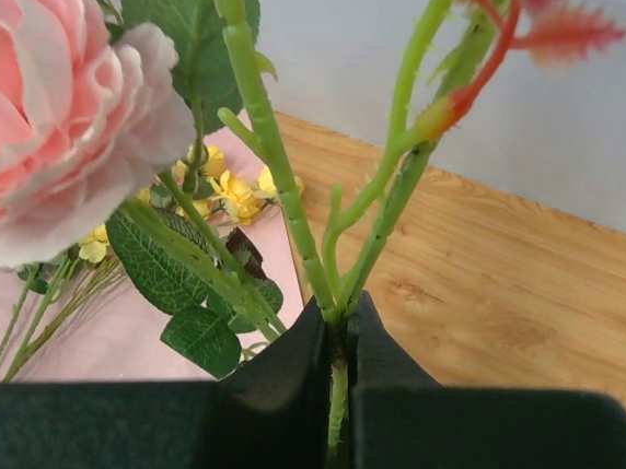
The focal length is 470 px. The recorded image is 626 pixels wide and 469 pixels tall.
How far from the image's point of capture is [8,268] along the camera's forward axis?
0.103m

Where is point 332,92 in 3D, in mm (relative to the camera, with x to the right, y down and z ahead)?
(23, -159, 529)

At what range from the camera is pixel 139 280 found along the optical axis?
0.177 meters

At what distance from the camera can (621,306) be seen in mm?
398

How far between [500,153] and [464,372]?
0.213 m

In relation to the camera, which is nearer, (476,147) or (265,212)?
(476,147)

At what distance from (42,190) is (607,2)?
329 millimetres

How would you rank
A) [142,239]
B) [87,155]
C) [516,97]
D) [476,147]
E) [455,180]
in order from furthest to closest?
[455,180] > [476,147] > [516,97] > [142,239] > [87,155]

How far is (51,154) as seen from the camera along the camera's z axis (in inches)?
3.71

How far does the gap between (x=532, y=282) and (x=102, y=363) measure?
0.438m

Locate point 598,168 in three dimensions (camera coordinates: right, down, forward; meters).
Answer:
(0.252, -0.058, 0.389)

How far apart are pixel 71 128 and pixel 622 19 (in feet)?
1.072

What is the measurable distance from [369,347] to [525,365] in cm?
36.1

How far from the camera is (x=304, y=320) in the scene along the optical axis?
0.375 feet

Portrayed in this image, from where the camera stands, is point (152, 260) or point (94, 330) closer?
point (152, 260)

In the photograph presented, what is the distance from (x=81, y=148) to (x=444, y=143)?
44.0cm

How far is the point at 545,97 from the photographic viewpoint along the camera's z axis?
1.196 ft

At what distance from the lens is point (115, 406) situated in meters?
0.034

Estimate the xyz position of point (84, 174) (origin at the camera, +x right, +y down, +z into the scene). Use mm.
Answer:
(-45, -12, 99)

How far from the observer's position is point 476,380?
400 mm

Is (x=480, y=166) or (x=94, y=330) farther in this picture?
(x=94, y=330)

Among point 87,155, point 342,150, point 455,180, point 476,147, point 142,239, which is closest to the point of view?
point 87,155

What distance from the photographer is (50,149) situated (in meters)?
0.094
